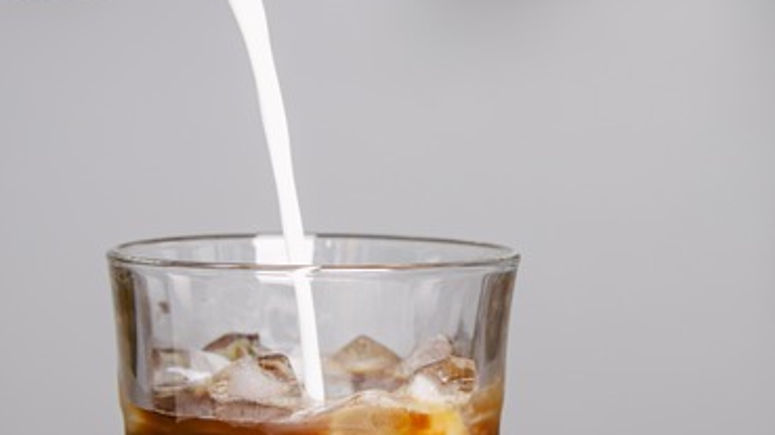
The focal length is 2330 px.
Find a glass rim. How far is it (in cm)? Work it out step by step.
Location: (383, 265)
Endpoints: (106, 253), (517, 257)
Span in pixels = √((517 − 106)² + (257 − 253)²) = 411 px
Actual span ≈ 8.7 cm
Distance from the camera = focal length × actual span / span in pixels = 2330 × 8.7 / 411 = 49.3 cm
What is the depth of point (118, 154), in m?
0.954
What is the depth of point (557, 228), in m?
1.010
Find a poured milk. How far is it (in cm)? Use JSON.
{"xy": [276, 143], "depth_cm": 50.1}
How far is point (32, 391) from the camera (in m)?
0.967
